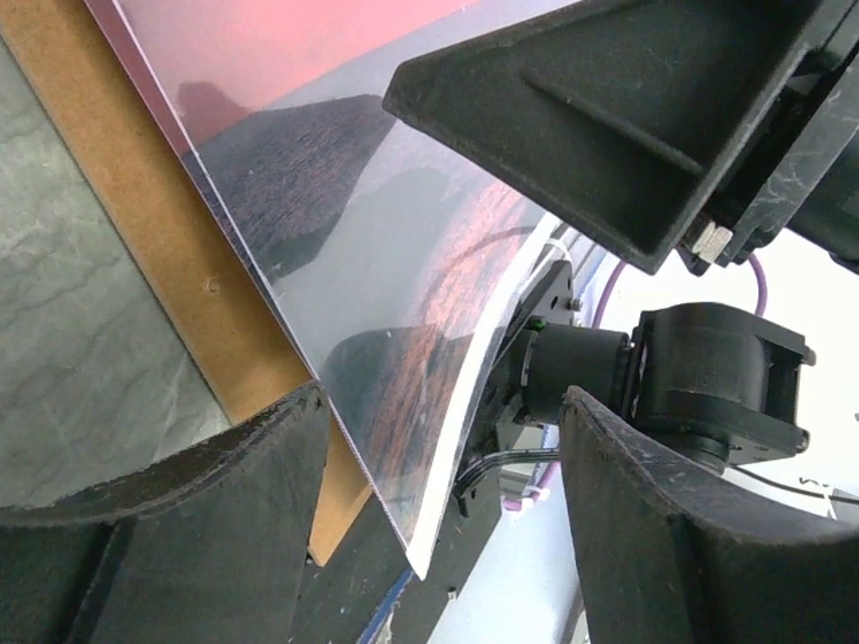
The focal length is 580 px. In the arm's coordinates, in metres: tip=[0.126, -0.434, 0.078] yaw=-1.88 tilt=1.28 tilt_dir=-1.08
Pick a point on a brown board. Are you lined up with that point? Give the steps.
Brown board: pixel (220, 315)
Where the gripper would land if lowered vertically: (258, 370)
Gap right in the image: about -0.014 m
Gap up in the image: about 0.018 m
Image right, in the arm's axes = (cos(yaw), sin(yaw)) = (cos(-1.88), sin(-1.88)) = (-0.304, -0.953)
Image up, in the arm's axes = (-sin(yaw), cos(yaw)) = (0.953, -0.304)
Move = gap right * image right + gap up * image up = -0.014 * (-0.304, -0.953) + 0.018 * (0.953, -0.304) = (0.021, 0.008) m
Goal = tip + move = (0.126, -0.434) + (0.021, 0.008) = (0.147, -0.426) m
Distance to move = sqrt(0.021^2 + 0.008^2) = 0.022 m
Lined up (within 0.02 m)? 0.022 >= 0.02, so no
